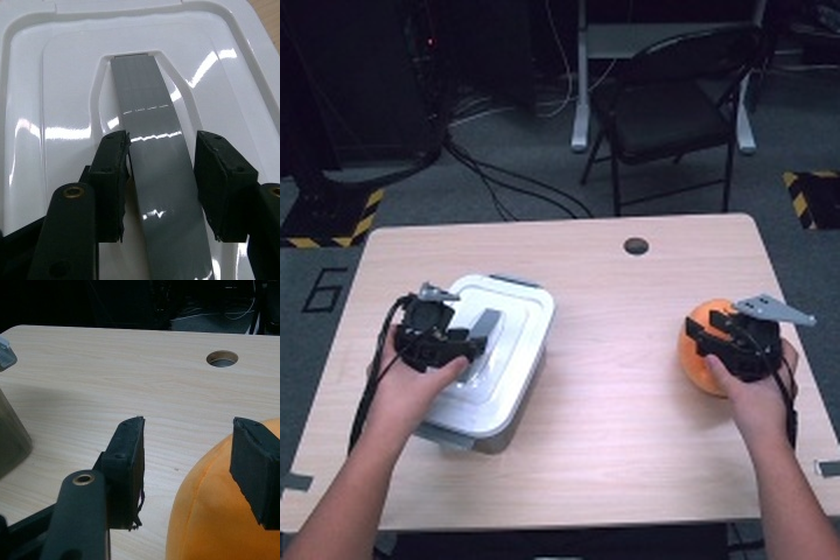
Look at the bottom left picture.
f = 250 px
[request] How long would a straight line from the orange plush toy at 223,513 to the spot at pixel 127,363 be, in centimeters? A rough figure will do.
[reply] roughly 37 cm
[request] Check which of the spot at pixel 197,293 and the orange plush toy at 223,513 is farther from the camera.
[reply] The spot at pixel 197,293 is deeper.
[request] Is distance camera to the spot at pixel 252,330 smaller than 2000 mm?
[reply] Yes
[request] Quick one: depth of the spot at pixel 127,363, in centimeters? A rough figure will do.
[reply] That's 44 cm.
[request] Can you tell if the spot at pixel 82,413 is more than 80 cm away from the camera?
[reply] No
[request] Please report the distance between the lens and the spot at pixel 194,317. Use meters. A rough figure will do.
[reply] Looks like 1.92 m.
